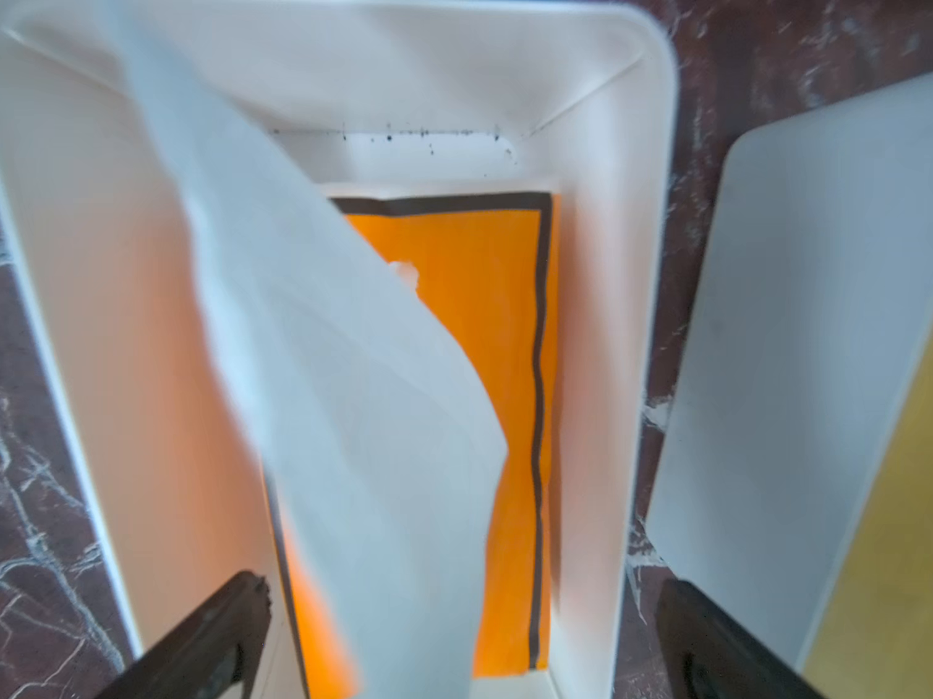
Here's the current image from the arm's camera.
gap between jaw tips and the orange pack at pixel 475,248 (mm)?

80 mm

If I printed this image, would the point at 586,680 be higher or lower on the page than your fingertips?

lower

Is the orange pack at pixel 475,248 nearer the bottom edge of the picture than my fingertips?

no

